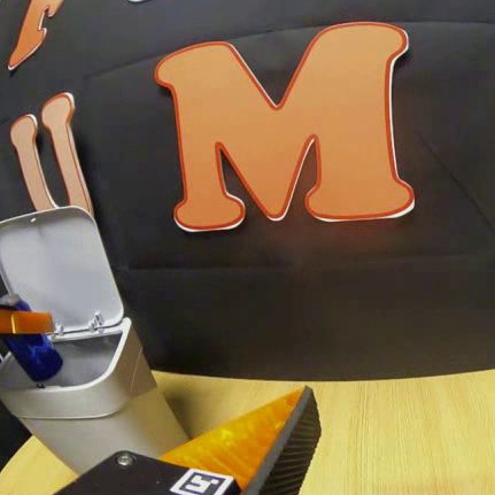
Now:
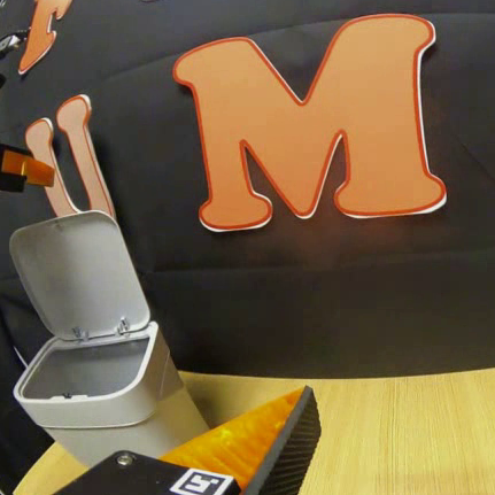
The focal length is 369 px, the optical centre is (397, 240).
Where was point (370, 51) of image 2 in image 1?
[344, 58]
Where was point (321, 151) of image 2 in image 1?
[293, 155]
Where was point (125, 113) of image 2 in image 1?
[107, 112]
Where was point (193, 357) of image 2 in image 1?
[165, 356]
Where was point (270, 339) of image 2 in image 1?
[241, 340]
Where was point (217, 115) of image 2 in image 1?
[195, 117]
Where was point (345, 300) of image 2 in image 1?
[314, 302]
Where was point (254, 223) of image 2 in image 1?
[227, 224]
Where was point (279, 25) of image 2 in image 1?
[259, 30]
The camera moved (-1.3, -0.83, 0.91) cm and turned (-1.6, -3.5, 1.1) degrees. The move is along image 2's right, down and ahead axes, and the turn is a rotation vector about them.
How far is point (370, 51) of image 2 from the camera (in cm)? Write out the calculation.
In image 1: (344, 58)
Lens distortion: too large to triangulate
Estimated depth ~ 41.4 cm
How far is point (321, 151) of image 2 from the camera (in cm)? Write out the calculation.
In image 1: (293, 155)
Lens distortion: too large to triangulate
Estimated depth ~ 47.1 cm
